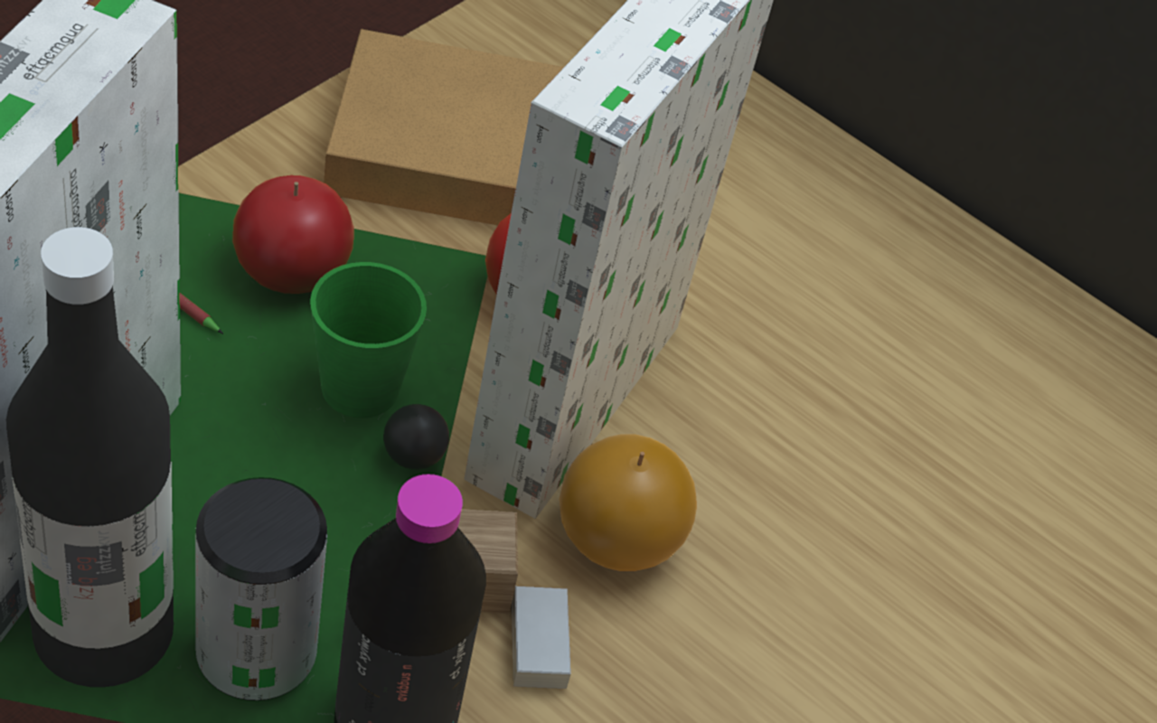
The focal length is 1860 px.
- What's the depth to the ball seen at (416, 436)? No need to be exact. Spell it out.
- One thousand one hundred four millimetres
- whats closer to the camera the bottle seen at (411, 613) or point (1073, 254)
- The bottle seen at (411, 613)
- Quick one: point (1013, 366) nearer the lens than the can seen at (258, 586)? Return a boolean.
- False
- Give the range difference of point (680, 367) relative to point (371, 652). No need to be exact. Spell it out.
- Three hundred seven millimetres
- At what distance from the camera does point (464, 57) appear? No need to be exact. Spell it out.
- One thousand three hundred twenty-nine millimetres
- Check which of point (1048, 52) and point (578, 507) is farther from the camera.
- Point (1048, 52)
